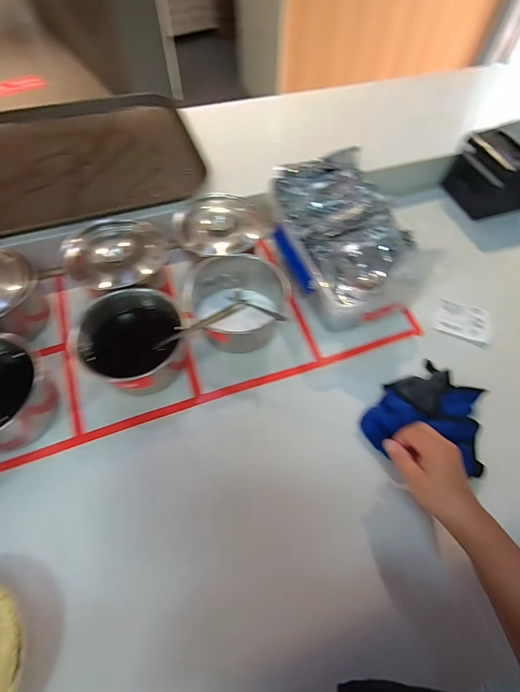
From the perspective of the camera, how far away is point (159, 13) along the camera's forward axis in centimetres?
216.9

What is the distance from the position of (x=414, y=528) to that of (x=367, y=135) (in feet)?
3.381

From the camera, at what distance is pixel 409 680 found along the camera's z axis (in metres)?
0.352

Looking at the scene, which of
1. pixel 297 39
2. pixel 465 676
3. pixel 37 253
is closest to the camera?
pixel 465 676

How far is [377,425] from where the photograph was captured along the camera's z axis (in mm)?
483

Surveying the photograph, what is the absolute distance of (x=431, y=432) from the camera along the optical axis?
40.4cm

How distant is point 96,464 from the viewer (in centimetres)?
46.1

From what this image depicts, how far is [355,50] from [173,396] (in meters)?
2.697

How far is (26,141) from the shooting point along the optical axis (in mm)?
694

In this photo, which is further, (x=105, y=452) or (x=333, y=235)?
(x=333, y=235)

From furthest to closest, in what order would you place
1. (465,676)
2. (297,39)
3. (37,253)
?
1. (297,39)
2. (37,253)
3. (465,676)

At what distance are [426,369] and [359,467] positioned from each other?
0.206 m

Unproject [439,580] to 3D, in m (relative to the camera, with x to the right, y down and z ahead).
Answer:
(0.224, 0.294, 0.401)

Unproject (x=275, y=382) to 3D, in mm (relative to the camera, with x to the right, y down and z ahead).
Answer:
(26, 60, 535)

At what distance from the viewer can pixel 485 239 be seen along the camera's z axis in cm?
72.1

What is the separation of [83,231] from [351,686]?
64.6 cm

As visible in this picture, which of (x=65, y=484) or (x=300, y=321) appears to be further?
(x=300, y=321)

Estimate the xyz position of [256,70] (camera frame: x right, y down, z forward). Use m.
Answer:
(-0.014, -1.820, 2.371)

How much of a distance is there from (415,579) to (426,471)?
0.503ft

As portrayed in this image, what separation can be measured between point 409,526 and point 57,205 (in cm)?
78.2

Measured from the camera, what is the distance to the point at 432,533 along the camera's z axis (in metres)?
0.427

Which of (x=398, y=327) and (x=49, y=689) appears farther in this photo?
(x=398, y=327)

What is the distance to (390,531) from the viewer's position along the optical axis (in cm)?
43.4
